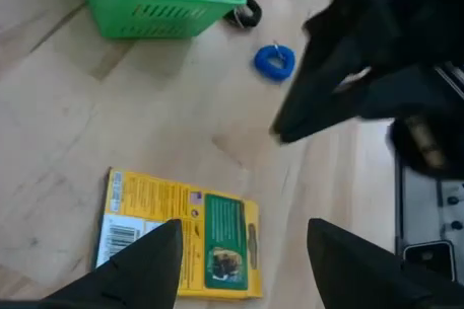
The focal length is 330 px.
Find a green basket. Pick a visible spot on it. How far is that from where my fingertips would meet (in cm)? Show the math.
Where the fingertips would meet: pixel (248, 230), depth ≈ 11.0 cm
Green basket: pixel (135, 13), depth ≈ 21.5 cm
Ahead = object depth - fingertip depth = 21.5 - 11.0 = 10.5 cm
Right of the fingertips ≈ -6.4 cm
Down from the fingertips ≈ -12.4 cm
Total distance = √(ahead² + right² + down²) = √(10.5² + (-6.4)² + (-12.4)²) = 17.5 cm
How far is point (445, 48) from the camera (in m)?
0.164
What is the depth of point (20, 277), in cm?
16.0
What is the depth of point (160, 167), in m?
0.225
